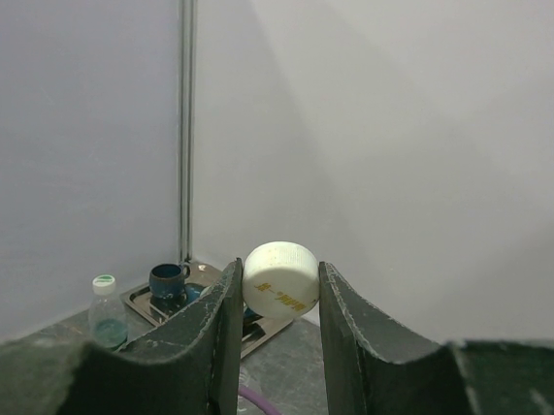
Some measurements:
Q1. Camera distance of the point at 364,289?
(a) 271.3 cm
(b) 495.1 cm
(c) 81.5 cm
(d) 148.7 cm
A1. c

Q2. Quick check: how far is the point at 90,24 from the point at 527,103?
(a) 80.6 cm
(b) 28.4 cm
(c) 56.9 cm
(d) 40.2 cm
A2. a

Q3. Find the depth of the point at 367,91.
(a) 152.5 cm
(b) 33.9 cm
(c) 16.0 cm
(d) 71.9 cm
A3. d

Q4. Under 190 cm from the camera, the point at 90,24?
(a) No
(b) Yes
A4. b

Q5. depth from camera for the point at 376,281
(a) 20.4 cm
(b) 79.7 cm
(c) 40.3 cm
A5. b

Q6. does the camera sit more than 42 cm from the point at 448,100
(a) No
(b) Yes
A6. b

